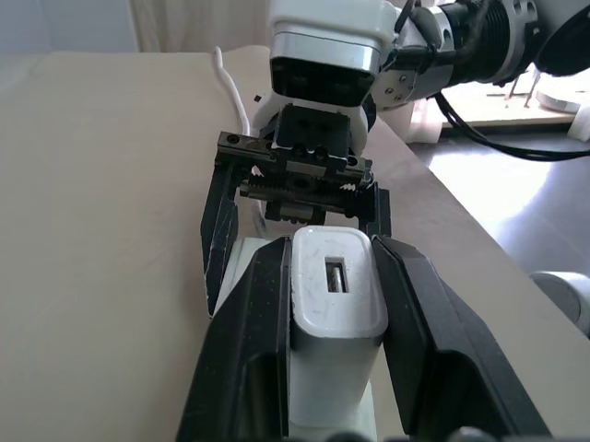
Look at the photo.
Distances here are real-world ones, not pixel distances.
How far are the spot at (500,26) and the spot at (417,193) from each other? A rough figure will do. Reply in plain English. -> Taking depth into account, the spot at (500,26) and the spot at (417,193) are 12 centimetres apart.
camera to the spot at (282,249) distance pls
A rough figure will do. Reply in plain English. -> In camera coordinates, the spot at (282,249) has a depth of 9 centimetres.
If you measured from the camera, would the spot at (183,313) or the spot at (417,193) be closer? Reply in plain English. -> In the depth comparison of the spot at (183,313) and the spot at (417,193), the closer one is the spot at (183,313).
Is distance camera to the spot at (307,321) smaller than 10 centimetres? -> Yes.
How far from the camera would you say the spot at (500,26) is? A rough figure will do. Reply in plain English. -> In camera coordinates, the spot at (500,26) has a depth of 24 centimetres.
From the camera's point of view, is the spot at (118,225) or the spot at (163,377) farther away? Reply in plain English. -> Of the spot at (163,377) and the spot at (118,225), the one with the larger depth is the spot at (118,225).
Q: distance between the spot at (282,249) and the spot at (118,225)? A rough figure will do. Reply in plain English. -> The spot at (118,225) lies at a distance from the spot at (282,249) of about 18 centimetres.
